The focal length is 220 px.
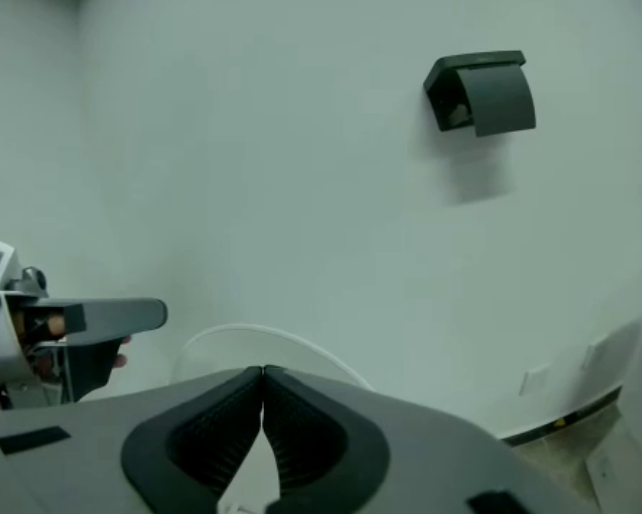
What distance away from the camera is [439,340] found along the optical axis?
19.28 inches

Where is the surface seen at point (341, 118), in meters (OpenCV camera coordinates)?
(0.050, -0.267, 0.389)

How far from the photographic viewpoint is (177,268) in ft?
1.803

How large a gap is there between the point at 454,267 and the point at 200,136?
63.6 cm

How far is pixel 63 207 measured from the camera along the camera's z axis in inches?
15.73

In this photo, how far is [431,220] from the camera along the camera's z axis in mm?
423

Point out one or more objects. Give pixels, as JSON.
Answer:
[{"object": "holder", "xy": [480, 96]}]

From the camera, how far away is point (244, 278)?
52.0 centimetres

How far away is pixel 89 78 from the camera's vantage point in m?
0.388

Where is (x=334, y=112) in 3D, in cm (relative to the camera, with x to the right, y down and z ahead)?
(3.7, -28.0, 38.7)

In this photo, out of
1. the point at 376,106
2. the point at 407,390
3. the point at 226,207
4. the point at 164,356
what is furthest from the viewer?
the point at 164,356

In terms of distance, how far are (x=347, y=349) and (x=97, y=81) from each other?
48.74 inches

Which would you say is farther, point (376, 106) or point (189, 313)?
point (189, 313)

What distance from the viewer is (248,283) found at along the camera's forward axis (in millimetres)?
523

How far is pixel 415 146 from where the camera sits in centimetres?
38.8

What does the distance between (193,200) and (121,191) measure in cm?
33.3

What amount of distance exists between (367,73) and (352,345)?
23.18 inches

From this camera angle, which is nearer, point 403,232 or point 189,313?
point 403,232
